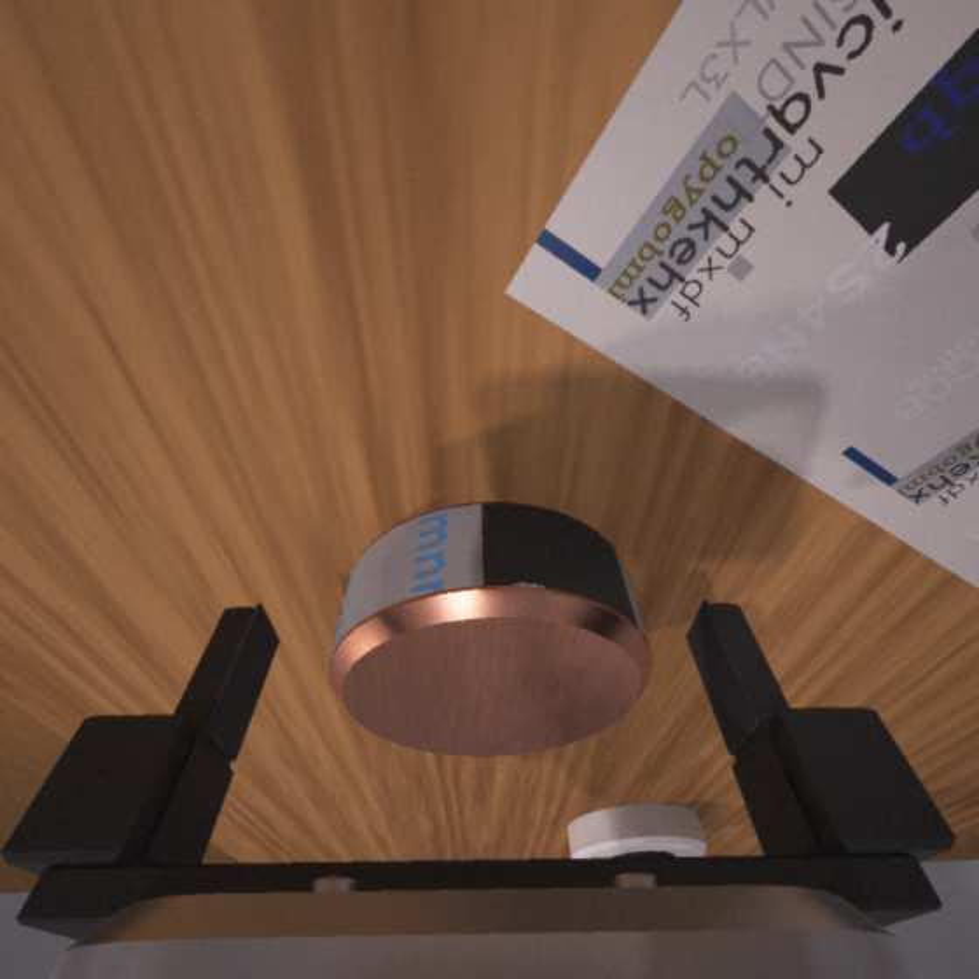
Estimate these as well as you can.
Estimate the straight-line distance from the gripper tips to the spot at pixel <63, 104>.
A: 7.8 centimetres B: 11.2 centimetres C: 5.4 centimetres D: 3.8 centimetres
B
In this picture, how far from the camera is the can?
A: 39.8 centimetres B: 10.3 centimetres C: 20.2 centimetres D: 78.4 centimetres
B
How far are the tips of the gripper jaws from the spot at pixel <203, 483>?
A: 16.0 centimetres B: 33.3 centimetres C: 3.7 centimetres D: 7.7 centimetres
D
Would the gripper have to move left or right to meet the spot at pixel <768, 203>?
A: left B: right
B
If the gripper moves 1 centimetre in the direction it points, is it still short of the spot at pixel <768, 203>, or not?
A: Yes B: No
A
